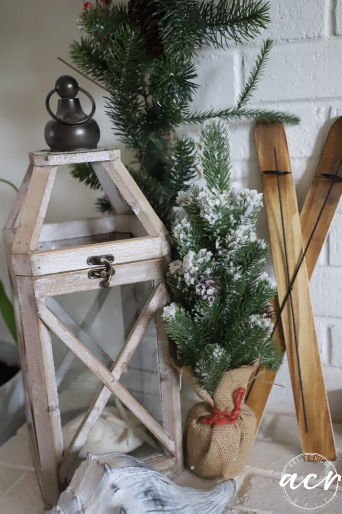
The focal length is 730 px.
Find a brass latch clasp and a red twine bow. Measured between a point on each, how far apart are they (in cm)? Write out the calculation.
Brass latch clasp: at (102, 270), depth ≈ 79.9 cm
Red twine bow: at (226, 415), depth ≈ 85.3 cm
Gap across the image ≈ 22.0 cm
Depth gap = 85.3 - 79.9 = 5.4 cm
Straight-line distance = sqrt(gap across the image^2 + depth gap^2) = sqrt(22.0^2 + 5.4^2) = 22.7 cm
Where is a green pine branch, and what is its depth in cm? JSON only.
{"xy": [243, 115], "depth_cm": 88.3}
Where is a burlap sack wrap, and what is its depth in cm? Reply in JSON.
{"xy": [220, 426], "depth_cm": 85.2}
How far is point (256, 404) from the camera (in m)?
0.944
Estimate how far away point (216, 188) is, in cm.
81.2
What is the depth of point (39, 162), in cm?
79.5
